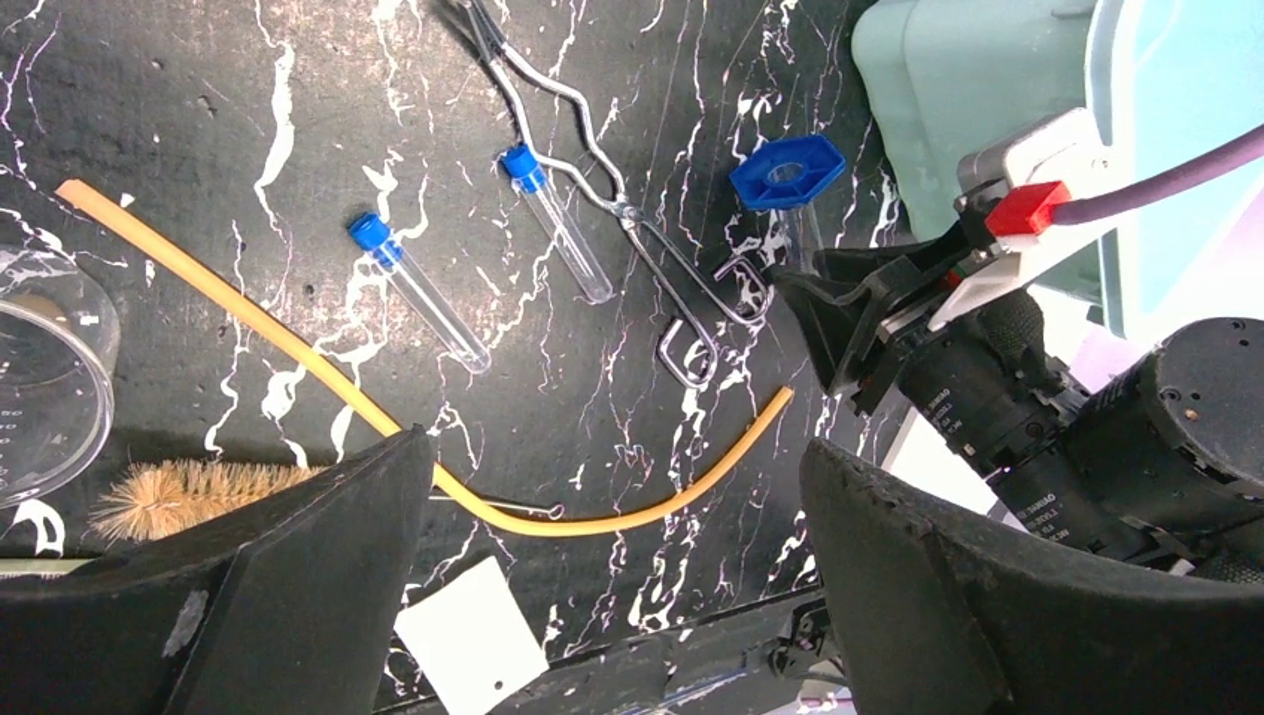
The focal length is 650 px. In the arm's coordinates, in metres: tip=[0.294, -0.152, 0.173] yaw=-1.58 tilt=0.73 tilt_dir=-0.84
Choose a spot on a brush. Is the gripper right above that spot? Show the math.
Brush: at (173, 495)
Where the gripper would land: (412, 285)
Error right in the image ≈ -0.097 m
Error up in the image ≈ -0.058 m
Image right, in the arm's axes = (cos(yaw), sin(yaw)) = (cos(-1.58), sin(-1.58)) = (-0.009, -1.000)
Image up, in the arm's axes = (-sin(yaw), cos(yaw)) = (1.000, -0.009)
Move = error right × image right + error up × image up = -0.097 × (-0.009, -1.000) + (-0.058) × (1.000, -0.009) = (-0.057, 0.098) m
Target = tip + move = (0.294, -0.152) + (-0.057, 0.098) = (0.237, -0.054) m
Distance to move = √((-0.057)² + 0.098²) = 0.113 m
Lined up (within 0.02 m)? 0.113 ≥ 0.02, so no
